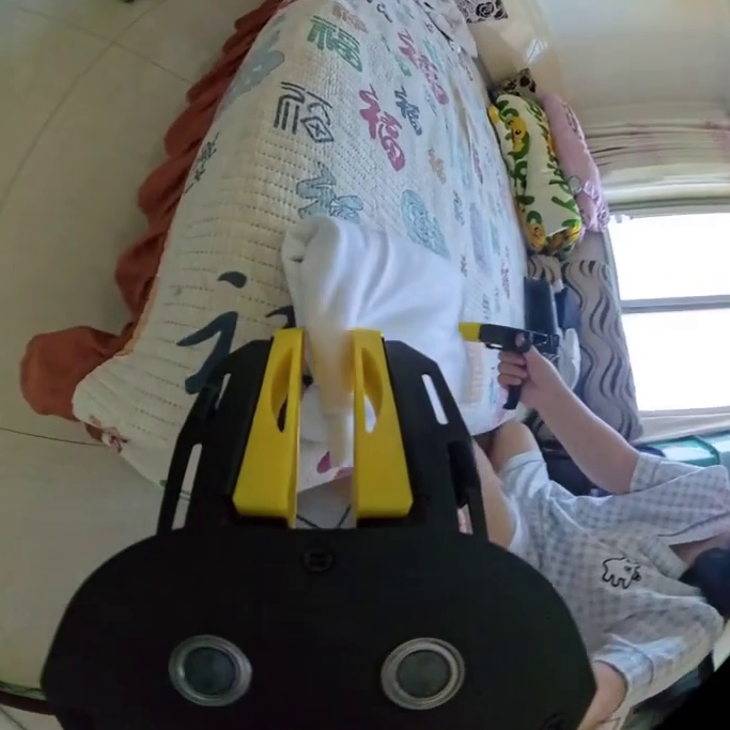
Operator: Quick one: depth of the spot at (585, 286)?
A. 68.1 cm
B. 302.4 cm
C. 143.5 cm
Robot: C
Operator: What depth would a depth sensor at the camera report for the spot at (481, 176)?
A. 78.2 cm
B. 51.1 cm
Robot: A
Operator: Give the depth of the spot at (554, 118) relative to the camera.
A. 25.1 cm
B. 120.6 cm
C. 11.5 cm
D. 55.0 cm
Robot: B
